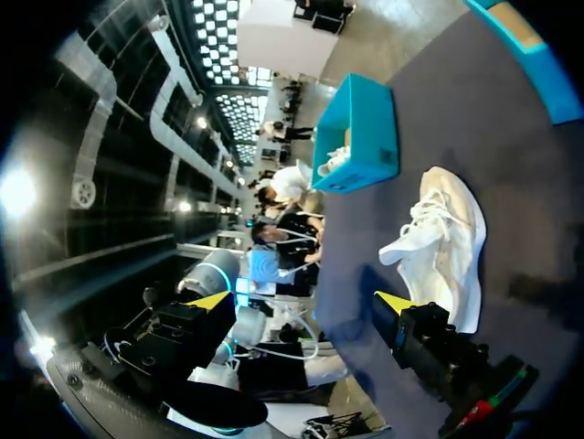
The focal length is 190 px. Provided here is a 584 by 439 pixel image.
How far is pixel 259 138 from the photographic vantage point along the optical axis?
6.988m

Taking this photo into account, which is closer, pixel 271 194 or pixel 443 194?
pixel 443 194

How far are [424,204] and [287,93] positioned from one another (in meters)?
7.285

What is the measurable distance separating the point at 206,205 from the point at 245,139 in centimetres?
322.0

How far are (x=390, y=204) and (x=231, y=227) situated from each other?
7.553 metres

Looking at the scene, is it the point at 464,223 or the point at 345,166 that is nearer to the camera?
the point at 464,223

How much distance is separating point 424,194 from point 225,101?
27.722 feet

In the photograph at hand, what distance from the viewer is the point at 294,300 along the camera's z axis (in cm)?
452.0

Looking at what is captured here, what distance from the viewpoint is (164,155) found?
5143 mm

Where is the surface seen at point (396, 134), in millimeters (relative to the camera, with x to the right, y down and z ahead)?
(276, -231, 427)

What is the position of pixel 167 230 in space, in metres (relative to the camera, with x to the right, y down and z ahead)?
(-4.468, 0.341, 5.858)

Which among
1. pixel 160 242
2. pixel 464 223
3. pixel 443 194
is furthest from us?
pixel 160 242

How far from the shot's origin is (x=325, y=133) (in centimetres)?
77.5

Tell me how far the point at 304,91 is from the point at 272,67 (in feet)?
5.356

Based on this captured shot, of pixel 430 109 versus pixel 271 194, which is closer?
pixel 430 109

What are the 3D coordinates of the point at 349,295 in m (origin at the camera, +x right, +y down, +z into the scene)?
(0.202, 0.271, 0.622)

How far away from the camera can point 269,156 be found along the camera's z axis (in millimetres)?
6907

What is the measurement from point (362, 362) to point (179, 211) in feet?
24.759

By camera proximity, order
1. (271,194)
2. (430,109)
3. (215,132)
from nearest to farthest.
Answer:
(430,109) < (271,194) < (215,132)

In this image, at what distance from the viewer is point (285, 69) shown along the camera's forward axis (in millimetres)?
4586

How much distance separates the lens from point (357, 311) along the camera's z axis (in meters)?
0.541

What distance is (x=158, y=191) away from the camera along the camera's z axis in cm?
516.7

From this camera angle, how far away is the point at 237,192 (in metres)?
7.837
